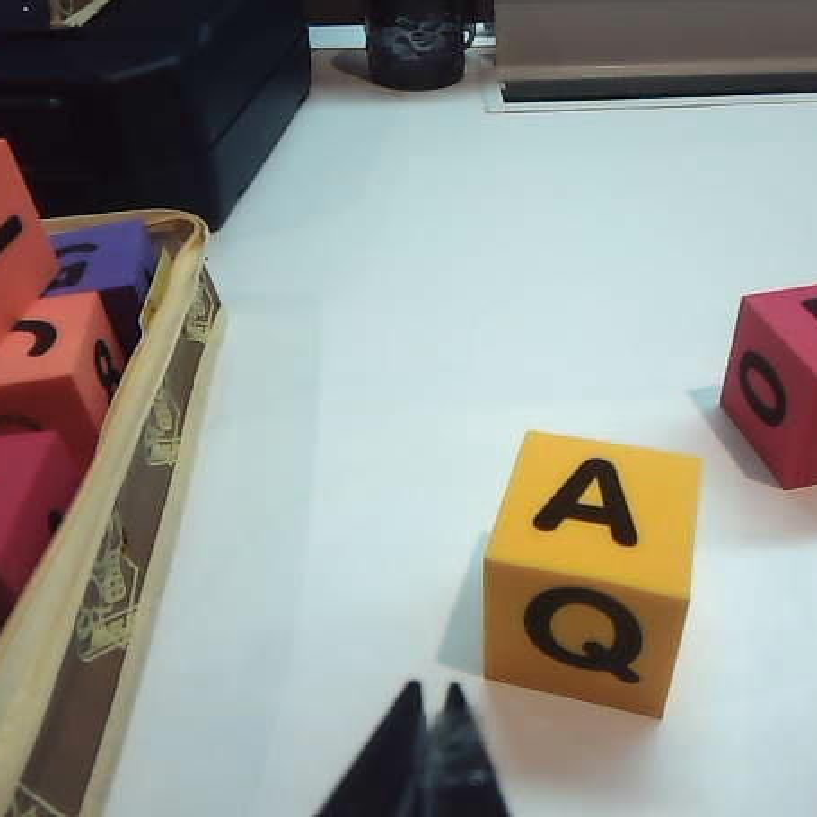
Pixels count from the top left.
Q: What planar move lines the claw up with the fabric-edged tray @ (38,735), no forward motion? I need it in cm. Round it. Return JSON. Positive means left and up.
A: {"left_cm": 9, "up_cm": -7}
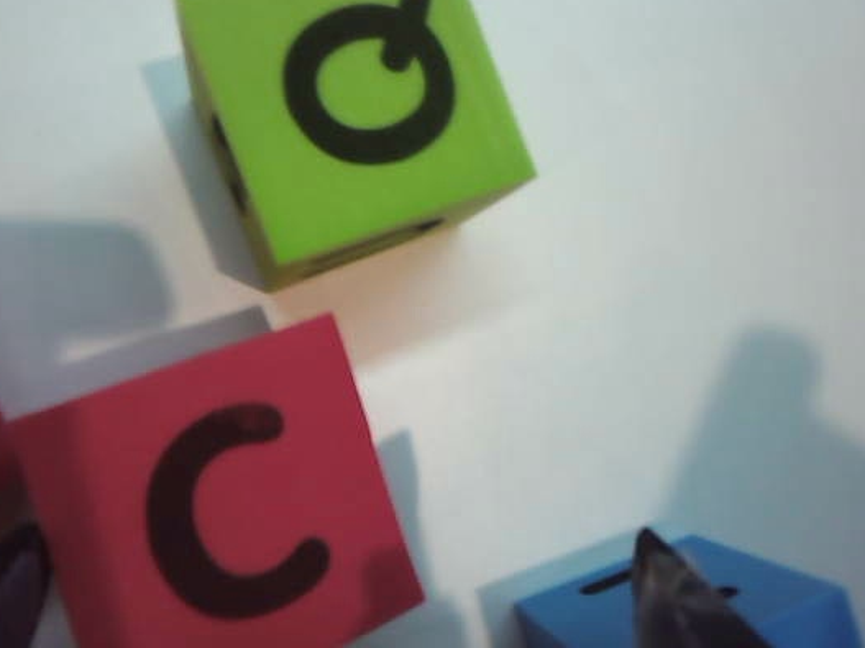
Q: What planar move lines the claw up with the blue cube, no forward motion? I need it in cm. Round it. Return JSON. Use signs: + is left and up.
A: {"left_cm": -8, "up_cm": -5}
